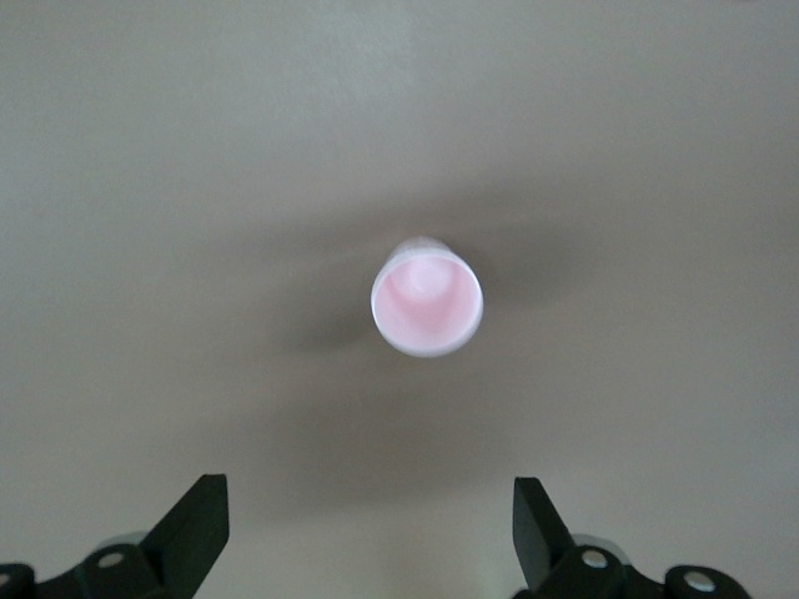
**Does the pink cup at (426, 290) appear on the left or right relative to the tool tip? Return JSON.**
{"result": "right"}

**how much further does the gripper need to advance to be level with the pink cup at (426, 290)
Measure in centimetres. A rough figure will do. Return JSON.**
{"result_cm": 24}

